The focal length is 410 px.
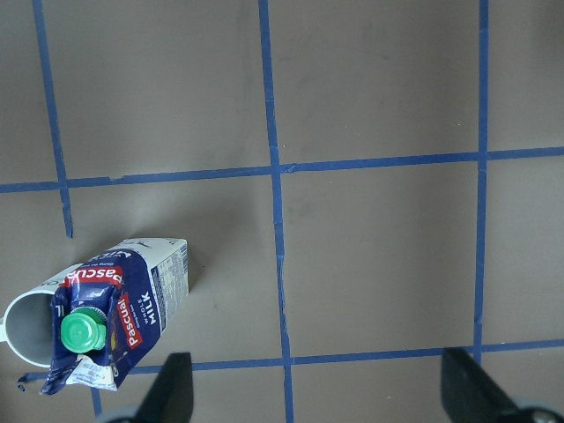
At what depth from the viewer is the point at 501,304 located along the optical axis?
1.629 feet

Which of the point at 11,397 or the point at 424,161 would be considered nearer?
the point at 424,161

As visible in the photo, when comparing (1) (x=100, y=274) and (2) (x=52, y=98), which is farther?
(2) (x=52, y=98)

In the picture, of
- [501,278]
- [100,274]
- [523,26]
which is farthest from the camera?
[501,278]

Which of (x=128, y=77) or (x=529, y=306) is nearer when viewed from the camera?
(x=128, y=77)

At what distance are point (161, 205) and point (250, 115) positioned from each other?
0.145 m

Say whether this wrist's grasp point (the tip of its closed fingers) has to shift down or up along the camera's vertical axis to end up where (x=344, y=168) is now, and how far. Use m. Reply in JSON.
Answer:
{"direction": "up", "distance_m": 0.106}

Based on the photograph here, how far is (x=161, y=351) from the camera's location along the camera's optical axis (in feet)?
1.658

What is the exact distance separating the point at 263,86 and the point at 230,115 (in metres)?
0.048

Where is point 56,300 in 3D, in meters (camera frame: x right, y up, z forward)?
(-0.168, -0.066, 0.303)

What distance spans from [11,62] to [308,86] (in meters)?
0.324

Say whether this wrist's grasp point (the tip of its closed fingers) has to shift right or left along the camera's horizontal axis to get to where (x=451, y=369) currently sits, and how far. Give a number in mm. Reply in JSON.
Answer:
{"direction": "right", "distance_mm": 44}

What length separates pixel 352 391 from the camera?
516mm

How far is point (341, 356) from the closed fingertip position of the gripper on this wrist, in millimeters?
373

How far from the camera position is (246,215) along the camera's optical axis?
47.5 centimetres

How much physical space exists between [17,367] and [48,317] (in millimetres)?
114

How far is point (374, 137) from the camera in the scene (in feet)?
1.509

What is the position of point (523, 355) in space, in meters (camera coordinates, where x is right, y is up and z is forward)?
(0.298, -0.180, 0.509)

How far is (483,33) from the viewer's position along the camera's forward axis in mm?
440

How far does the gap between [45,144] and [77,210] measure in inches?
3.15

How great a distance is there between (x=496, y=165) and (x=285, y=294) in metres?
0.285

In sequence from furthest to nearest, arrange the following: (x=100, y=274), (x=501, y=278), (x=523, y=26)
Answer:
(x=501, y=278) → (x=523, y=26) → (x=100, y=274)

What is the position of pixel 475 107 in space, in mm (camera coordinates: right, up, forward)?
(213, 115, 455)

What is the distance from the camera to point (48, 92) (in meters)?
0.449

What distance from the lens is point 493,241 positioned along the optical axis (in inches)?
18.98

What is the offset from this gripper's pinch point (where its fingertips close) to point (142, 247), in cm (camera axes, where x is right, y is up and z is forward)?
(-15.1, 2.3, 24.3)

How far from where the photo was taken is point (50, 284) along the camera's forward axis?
0.408m
